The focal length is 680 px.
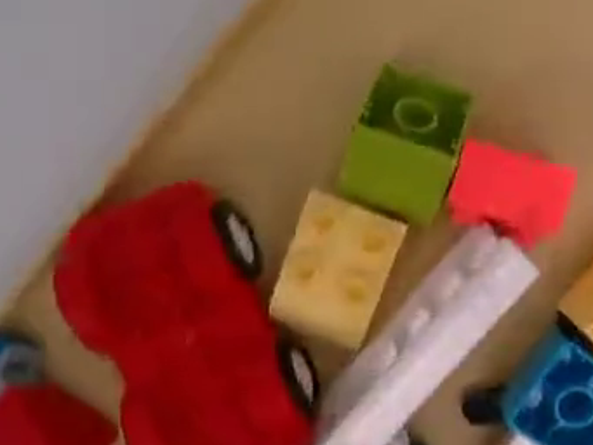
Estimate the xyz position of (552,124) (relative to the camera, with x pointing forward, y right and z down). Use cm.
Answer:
(21.3, 8.2, -3.2)

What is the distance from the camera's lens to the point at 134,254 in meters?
0.218

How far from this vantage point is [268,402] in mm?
210

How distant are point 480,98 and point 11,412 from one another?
0.186 meters

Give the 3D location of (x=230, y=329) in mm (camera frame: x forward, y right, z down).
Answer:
(215, -20, 34)

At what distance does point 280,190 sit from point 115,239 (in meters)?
0.055

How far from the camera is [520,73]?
0.214m

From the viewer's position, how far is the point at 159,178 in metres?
0.239

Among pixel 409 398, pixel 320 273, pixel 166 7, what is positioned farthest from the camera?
pixel 166 7

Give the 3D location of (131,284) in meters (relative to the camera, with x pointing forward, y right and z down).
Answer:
(0.218, -0.051, 0.020)

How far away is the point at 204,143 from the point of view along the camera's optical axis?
0.235 m

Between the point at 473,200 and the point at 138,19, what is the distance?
0.424 ft

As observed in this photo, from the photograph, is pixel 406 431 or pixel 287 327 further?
pixel 287 327

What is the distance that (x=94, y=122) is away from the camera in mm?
246

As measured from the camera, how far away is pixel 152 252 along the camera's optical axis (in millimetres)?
216

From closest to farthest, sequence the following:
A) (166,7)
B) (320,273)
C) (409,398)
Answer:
(409,398)
(320,273)
(166,7)

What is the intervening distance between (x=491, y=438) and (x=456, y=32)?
13.6cm

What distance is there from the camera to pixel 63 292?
0.724 ft

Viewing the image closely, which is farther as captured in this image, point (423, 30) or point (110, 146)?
point (110, 146)

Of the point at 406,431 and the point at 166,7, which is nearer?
the point at 406,431

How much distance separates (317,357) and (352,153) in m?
0.074

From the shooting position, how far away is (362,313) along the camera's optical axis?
21.0cm

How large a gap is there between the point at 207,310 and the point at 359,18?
104mm
